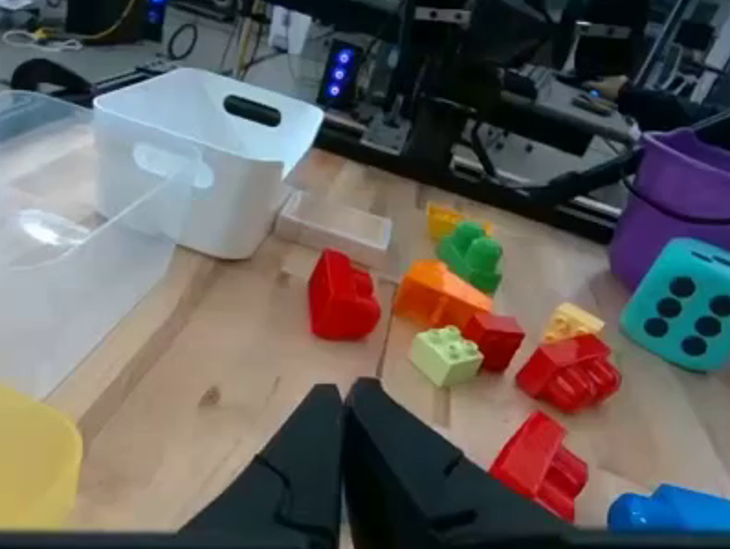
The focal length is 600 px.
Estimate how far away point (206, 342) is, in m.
0.35
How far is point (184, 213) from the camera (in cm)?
39.8
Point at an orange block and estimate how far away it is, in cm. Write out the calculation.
Location: (437, 298)
Endpoints: (401, 281), (478, 311)
Size in pixels = √((478 − 401)² + (311 − 281)²) = 83 px
True size ≈ 5.6 cm
Depth = focal length × true size ÷ size in pixels = 600 × 5.6 ÷ 83 = 40.5 cm
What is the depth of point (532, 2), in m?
0.48
